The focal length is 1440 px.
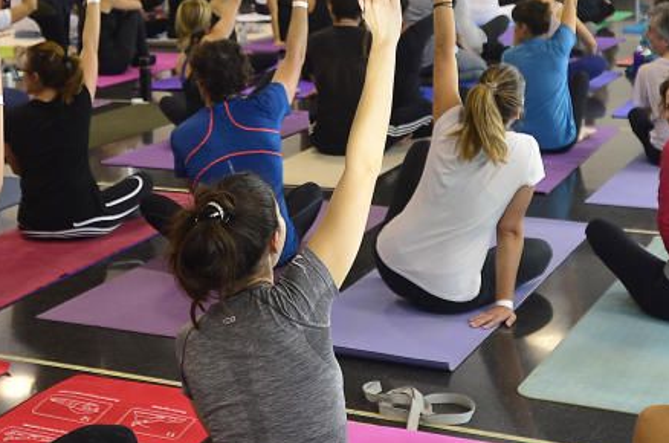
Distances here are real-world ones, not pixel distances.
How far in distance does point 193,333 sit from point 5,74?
7796 millimetres

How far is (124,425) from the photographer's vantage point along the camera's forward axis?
13.8 feet

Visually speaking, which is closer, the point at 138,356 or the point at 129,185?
the point at 138,356

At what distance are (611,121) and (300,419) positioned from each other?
680 centimetres

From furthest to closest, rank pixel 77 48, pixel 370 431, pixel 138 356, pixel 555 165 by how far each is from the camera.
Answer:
pixel 77 48 > pixel 555 165 > pixel 138 356 > pixel 370 431

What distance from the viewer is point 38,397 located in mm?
4508

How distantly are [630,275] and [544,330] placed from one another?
381 millimetres

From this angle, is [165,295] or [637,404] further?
[165,295]

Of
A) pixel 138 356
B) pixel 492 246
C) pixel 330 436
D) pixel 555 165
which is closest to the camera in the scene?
pixel 330 436

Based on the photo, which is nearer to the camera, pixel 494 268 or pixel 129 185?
pixel 494 268

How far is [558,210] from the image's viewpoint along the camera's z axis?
22.9 ft

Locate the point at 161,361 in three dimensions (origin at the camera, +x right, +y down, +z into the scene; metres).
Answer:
(-0.59, 0.48, 4.86)

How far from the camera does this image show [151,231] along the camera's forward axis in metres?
6.59

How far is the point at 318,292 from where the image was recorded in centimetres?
276

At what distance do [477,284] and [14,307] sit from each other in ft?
5.79

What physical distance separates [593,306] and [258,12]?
9880 mm

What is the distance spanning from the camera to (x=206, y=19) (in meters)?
8.45

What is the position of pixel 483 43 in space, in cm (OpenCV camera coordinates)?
(105, -127, 1035)

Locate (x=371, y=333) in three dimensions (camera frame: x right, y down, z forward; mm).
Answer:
(127, 390, 5041)

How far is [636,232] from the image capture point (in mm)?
6582

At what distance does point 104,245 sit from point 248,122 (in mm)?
1077

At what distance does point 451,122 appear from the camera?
5.03 meters

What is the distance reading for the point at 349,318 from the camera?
5225 mm
